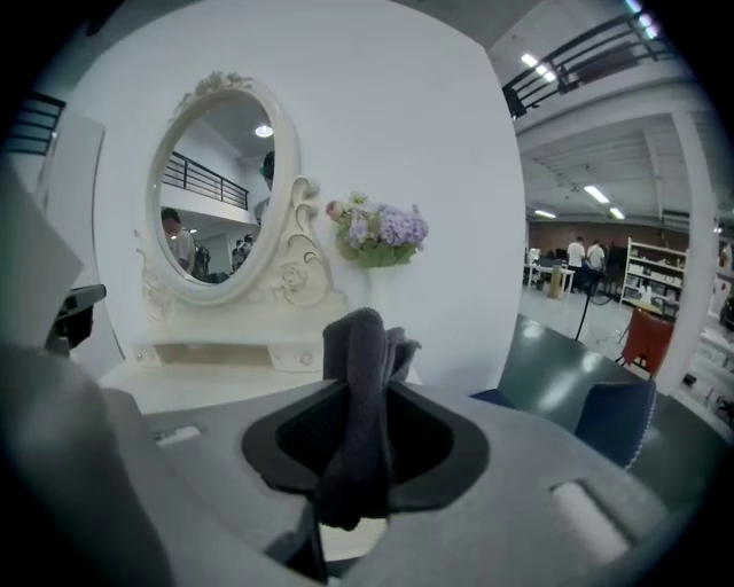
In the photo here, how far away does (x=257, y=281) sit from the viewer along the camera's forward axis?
1.280ft

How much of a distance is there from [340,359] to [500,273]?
25.33 inches

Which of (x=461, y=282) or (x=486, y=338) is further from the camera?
(x=486, y=338)

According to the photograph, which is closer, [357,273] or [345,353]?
[345,353]

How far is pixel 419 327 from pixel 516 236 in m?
0.491

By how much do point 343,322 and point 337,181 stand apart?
0.382 meters

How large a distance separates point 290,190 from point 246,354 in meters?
0.434

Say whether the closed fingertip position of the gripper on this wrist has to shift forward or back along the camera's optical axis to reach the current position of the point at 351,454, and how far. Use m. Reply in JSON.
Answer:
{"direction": "back", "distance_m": 0.026}

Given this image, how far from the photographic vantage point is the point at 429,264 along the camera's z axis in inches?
18.39

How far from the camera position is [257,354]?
400mm

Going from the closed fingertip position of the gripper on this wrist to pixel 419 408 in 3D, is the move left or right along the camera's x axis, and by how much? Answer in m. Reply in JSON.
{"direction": "right", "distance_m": 0.030}

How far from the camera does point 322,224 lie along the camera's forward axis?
39.8cm

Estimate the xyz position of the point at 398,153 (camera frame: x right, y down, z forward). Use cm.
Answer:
(7.6, -36.5, 36.7)

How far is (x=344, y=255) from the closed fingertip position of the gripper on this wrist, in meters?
0.285

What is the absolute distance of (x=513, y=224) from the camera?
1.577 ft

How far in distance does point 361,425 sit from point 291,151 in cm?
50.0

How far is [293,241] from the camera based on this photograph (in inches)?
14.89

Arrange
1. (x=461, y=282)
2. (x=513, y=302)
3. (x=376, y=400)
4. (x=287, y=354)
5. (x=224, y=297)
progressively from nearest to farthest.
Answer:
(x=376, y=400), (x=287, y=354), (x=224, y=297), (x=461, y=282), (x=513, y=302)

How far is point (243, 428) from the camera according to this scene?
4.5 cm

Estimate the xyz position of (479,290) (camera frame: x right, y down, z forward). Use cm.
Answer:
(37.1, -1.5, 52.1)

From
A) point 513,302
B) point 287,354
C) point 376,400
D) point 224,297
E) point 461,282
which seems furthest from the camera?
point 513,302

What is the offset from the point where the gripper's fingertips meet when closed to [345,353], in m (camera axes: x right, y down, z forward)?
(-0.008, -0.014, 0.004)

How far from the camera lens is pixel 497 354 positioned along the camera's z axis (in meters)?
0.624

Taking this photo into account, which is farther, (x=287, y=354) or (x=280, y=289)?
(x=280, y=289)

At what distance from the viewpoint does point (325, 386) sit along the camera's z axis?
90 millimetres

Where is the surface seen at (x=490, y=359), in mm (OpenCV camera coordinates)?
(514, 273, 620)

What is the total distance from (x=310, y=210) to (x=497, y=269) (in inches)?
23.87
